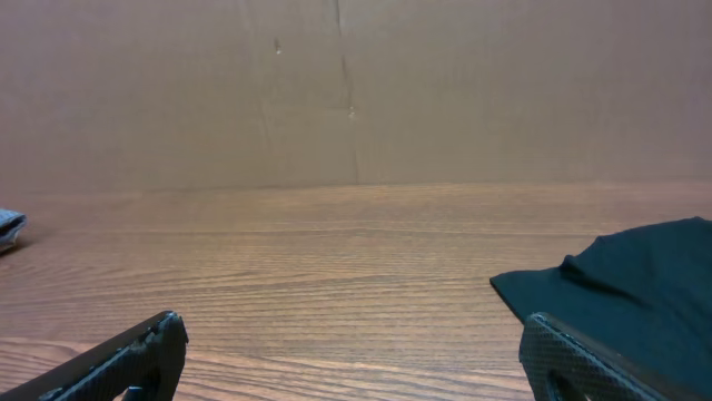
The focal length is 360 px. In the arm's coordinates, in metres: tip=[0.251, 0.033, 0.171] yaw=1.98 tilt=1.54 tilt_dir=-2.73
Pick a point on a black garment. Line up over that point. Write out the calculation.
Black garment: pixel (629, 290)
Where the gripper would land: below the image
Error right in the image ~ 0.244 m
Error up in the image ~ 0.196 m
Image right, in the arm's axes = (cos(yaw), sin(yaw)) = (cos(1.98), sin(1.98)) = (-0.398, 0.917)
Image up, in the arm's axes = (-sin(yaw), cos(yaw)) = (-0.917, -0.398)
Move = error right * image right + error up * image up = 0.244 * (-0.398, 0.917) + 0.196 * (-0.917, -0.398) = (-0.277, 0.146) m
Target = tip + move = (0.251, 0.033) + (-0.277, 0.146) = (-0.026, 0.179) m
Distance to move = sqrt((-0.277)**2 + 0.146**2) = 0.313 m
Lined up before moving (within 0.02 m)? 0.313 >= 0.02, so no
